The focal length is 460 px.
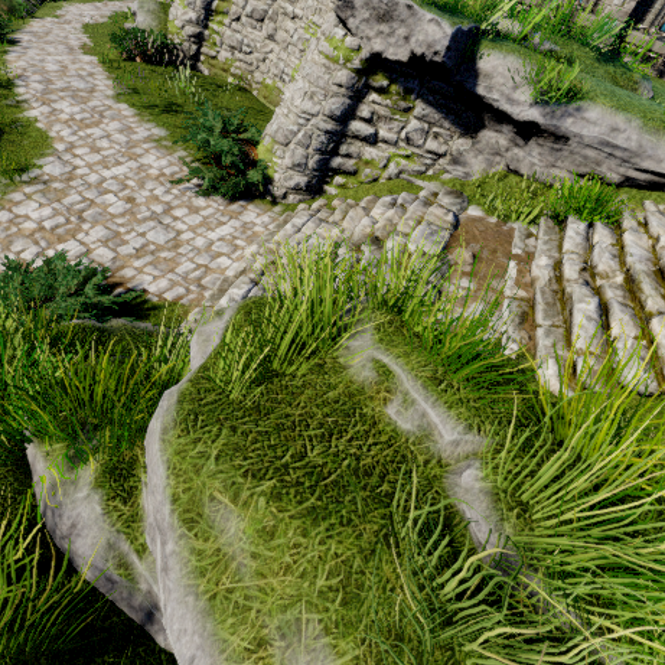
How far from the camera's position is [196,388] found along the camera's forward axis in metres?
2.74

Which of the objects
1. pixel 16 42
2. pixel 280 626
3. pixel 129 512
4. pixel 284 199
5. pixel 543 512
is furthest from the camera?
pixel 16 42

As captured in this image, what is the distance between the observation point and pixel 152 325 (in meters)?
5.79

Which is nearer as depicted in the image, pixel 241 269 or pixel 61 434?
pixel 61 434

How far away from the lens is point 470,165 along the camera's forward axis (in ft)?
29.4

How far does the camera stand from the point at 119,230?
7.85 m

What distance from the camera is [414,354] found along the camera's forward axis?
9.69 ft

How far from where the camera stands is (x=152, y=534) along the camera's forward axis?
8.88 ft

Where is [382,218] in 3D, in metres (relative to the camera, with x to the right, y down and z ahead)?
(0.84, -1.98, 7.78)

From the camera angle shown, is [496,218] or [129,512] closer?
[129,512]

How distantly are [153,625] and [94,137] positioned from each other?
9.78 meters

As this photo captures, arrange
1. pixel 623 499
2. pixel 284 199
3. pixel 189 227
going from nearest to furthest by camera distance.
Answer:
pixel 623 499, pixel 189 227, pixel 284 199

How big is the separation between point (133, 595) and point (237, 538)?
1.34 metres

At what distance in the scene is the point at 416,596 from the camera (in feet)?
6.86

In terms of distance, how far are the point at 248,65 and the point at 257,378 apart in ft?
46.0

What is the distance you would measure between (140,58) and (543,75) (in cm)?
1180

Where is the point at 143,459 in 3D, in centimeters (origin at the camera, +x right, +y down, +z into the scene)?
(-127, 83, 312)

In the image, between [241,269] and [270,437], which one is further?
[241,269]

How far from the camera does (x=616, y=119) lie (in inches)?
284

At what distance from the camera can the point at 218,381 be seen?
277cm

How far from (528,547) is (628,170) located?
7429mm

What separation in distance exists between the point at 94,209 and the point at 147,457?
7048 mm

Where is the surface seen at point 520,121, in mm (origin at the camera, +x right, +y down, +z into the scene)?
(3233, -3680, 7846)
